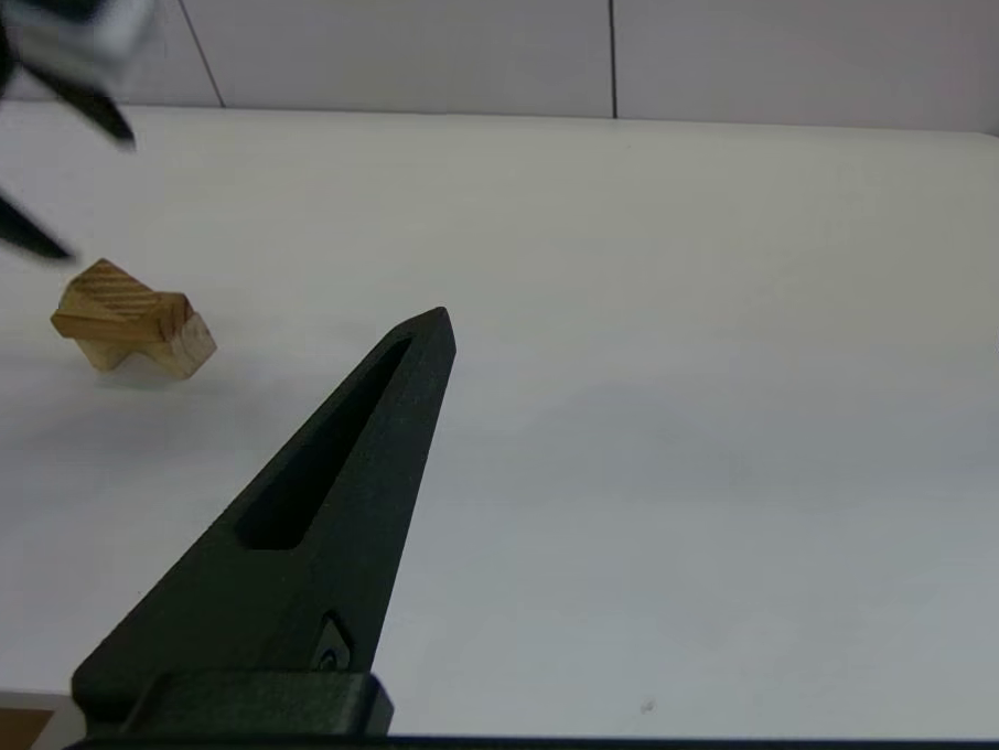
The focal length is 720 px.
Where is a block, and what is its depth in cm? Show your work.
Location: (129, 321)
Endpoints: (61, 297), (205, 361)
Size in the image = √((205 − 61)² + (361 − 297)²) = 158 px
Physical size ≈ 8.3 cm
Depth = focal length × physical size ÷ size in the image = 720 × 8.3 ÷ 158 = 37.8 cm
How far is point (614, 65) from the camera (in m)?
0.626
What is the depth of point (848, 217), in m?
0.551
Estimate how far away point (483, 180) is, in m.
0.585
